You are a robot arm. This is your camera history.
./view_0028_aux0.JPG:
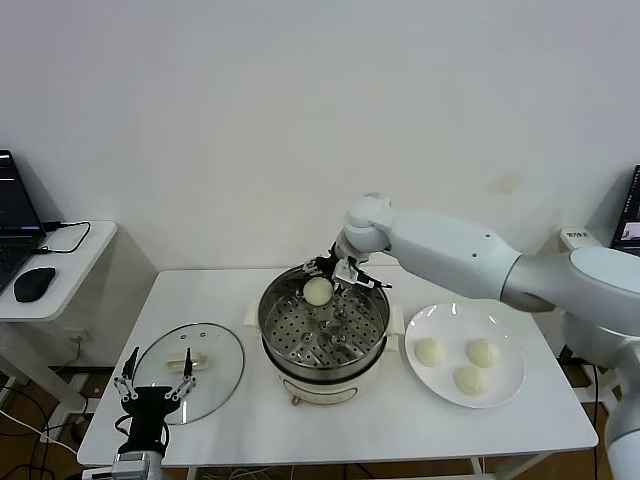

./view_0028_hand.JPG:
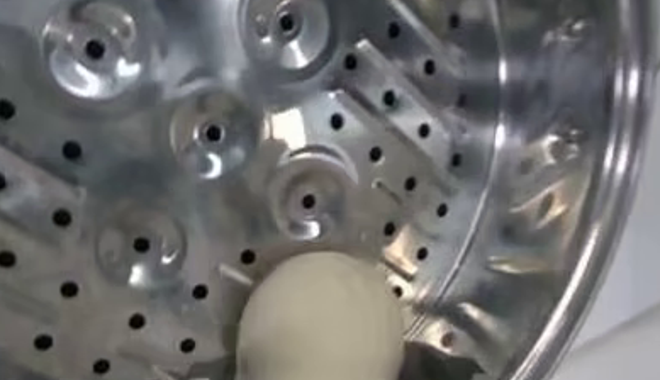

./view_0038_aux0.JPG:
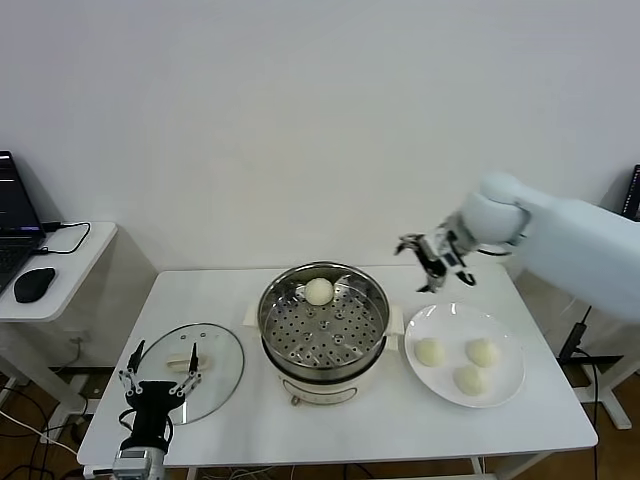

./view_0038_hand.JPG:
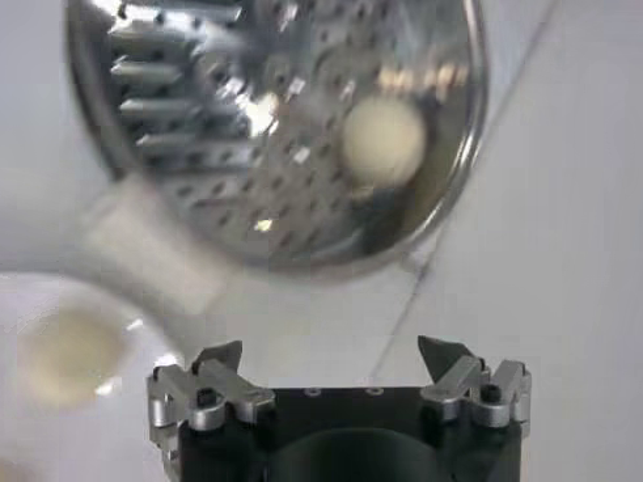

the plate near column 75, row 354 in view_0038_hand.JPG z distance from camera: 0.395 m
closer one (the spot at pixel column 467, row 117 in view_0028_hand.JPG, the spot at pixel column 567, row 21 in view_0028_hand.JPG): the spot at pixel column 567, row 21 in view_0028_hand.JPG
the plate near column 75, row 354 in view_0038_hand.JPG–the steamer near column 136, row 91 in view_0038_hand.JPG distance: 0.258 m
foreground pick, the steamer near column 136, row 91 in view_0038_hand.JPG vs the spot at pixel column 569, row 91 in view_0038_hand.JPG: the steamer near column 136, row 91 in view_0038_hand.JPG
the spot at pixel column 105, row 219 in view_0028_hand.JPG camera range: 0.207 m
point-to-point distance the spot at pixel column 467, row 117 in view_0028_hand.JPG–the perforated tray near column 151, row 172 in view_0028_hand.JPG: 0.150 m
